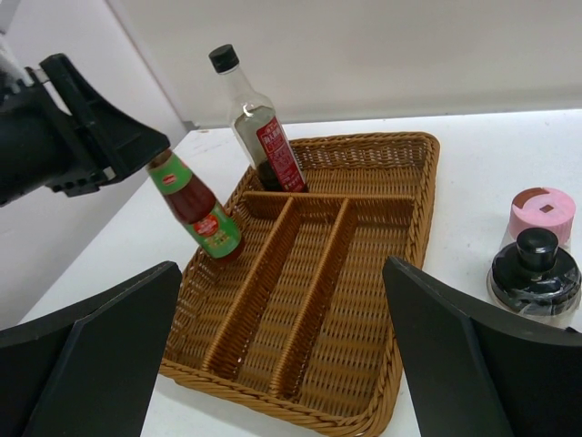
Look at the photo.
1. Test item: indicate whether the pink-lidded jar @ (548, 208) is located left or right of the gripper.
right
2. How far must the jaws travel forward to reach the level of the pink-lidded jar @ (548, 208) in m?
about 0.118m
